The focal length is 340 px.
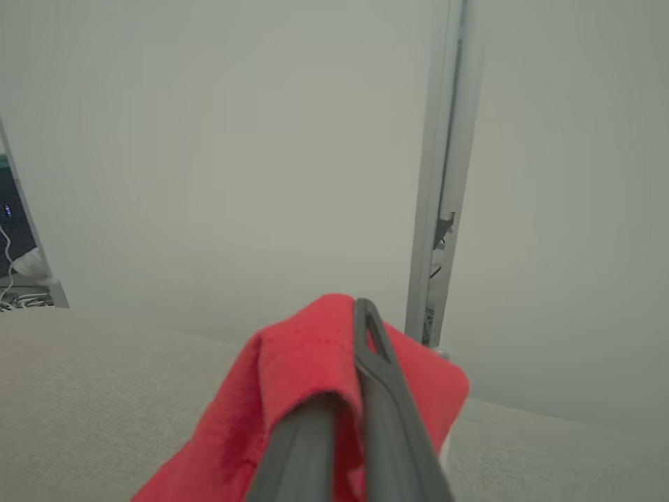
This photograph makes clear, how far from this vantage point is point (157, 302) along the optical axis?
843mm

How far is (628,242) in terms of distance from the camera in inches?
18.57

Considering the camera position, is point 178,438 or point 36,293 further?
point 36,293

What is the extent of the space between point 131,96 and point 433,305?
2.266ft

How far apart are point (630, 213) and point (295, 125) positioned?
0.518 metres

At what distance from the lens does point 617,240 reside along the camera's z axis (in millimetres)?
476

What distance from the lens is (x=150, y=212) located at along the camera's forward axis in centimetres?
75.8

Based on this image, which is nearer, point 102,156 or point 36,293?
point 102,156

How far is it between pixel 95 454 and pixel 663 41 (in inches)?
28.84

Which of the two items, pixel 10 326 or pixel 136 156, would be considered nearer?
pixel 10 326

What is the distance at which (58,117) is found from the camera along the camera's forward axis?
757 millimetres

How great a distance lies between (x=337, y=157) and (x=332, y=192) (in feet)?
0.191

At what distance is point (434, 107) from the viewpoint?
511 mm

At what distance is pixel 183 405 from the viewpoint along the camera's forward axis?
325 mm

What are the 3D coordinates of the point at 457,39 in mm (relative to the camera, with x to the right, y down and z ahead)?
(168, -288, 481)

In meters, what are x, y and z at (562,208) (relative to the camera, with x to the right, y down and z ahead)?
(0.332, -0.063, 0.492)

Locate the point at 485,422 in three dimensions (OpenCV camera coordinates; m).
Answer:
(0.146, 0.166, 0.314)

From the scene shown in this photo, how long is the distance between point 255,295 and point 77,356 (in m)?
0.357

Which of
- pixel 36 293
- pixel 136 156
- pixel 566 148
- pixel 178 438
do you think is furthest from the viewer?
pixel 36 293

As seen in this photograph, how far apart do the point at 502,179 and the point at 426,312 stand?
263 mm

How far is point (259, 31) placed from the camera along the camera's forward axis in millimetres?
560

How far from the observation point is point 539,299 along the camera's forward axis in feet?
1.783

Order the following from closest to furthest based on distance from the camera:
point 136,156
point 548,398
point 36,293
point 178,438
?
point 178,438 → point 548,398 → point 136,156 → point 36,293
